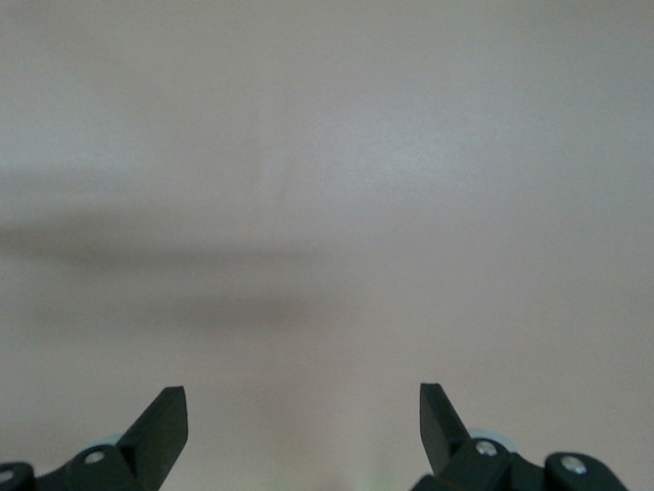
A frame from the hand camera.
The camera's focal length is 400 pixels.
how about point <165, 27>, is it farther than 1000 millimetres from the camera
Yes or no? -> no
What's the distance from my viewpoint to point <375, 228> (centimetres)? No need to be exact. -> about 63 centimetres
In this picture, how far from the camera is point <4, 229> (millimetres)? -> about 640 millimetres
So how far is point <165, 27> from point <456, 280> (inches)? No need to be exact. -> about 24 inches
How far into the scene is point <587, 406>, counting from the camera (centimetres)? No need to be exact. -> about 67 centimetres
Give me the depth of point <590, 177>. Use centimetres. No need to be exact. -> about 61 centimetres
